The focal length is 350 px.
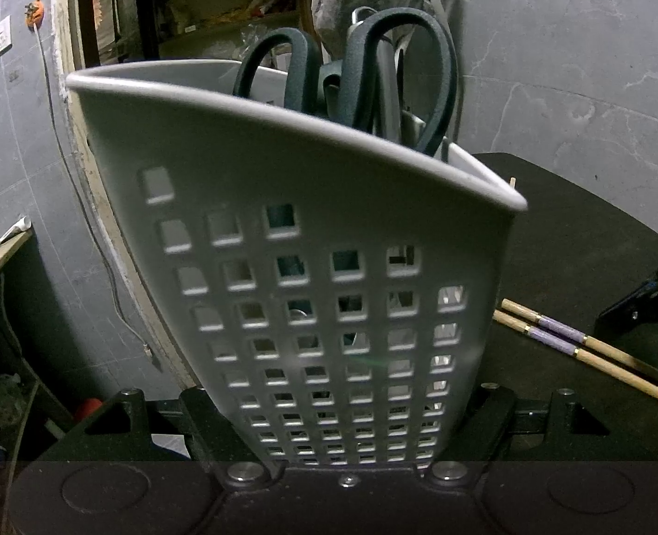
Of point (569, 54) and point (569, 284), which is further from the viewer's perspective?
point (569, 54)

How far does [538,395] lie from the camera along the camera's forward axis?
0.161 m

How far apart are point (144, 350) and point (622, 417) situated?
3.491ft

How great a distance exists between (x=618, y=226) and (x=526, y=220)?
132mm

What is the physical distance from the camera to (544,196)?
389mm

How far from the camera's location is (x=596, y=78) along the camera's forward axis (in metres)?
0.318

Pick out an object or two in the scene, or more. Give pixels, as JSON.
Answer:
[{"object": "grey perforated basket", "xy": [299, 191]}]

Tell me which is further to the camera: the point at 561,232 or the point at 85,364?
the point at 85,364

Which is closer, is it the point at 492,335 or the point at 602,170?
the point at 492,335

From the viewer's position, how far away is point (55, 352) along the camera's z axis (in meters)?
0.802

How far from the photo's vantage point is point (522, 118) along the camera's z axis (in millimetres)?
510

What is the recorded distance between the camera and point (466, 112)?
67.2cm

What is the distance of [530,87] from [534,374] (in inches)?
20.42

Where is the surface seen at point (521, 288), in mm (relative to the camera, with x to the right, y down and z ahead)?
(151, 15, 242)

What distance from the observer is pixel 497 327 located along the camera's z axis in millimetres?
213

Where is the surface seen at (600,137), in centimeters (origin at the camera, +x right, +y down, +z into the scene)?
(37.9, -19.3, 35.3)

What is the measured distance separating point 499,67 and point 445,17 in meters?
0.144

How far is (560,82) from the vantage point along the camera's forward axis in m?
0.390
